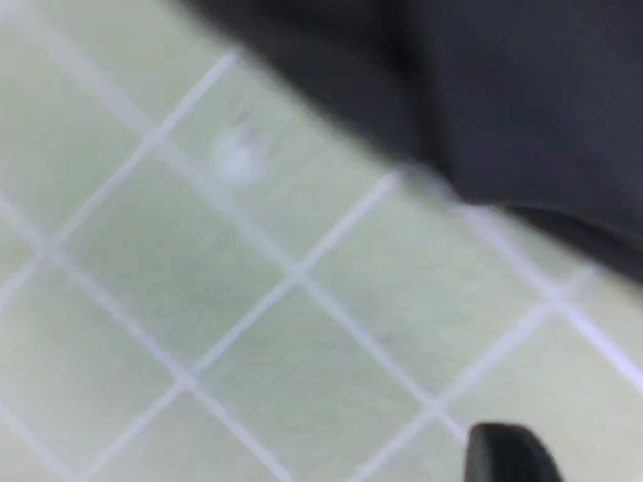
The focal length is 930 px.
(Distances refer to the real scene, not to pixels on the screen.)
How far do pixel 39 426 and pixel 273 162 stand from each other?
9.1 centimetres

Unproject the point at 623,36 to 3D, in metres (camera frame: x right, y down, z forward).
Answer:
(0.070, -0.047, 0.220)

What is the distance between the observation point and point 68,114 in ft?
0.76

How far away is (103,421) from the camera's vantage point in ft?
0.78

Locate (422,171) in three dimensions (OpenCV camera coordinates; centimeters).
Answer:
(2.4, -1.7, 22.6)

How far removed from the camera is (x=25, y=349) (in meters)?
0.24

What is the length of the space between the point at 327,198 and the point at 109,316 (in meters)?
0.06

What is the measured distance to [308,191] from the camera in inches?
9.03

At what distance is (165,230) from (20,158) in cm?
4.1

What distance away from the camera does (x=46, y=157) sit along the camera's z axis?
232 mm

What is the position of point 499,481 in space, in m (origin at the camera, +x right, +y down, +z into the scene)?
(0.018, 0.025, 0.097)

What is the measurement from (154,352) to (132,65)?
0.236ft

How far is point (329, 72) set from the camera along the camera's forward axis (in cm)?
22.5

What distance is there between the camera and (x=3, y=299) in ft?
0.77

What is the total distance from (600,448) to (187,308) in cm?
10.8

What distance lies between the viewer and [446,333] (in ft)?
0.76

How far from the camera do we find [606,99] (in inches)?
8.74

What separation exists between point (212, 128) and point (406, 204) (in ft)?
0.17
